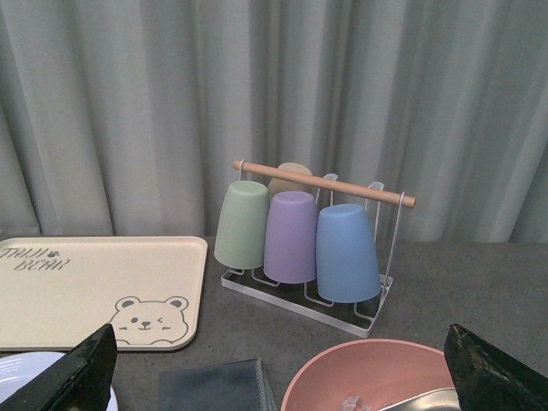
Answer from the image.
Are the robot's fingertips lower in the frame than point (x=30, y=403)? No
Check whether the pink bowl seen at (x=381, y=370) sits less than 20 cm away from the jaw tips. No
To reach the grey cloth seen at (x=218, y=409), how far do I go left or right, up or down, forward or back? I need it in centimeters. Left 3.2 cm; down 28.8 cm; forward 19.8 cm
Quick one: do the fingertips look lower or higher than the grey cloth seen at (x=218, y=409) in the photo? Higher
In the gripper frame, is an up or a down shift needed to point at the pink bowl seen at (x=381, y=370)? Down
